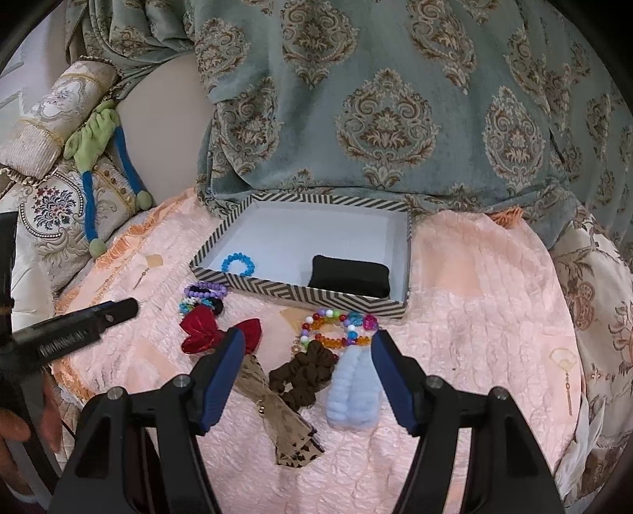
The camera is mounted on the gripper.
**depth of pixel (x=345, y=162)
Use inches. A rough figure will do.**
Approx. 18 inches

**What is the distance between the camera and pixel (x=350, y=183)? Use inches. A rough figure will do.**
Approx. 18 inches

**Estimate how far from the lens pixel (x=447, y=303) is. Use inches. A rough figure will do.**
Approx. 11 inches

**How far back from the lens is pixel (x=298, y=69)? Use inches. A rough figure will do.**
Approx. 14 inches

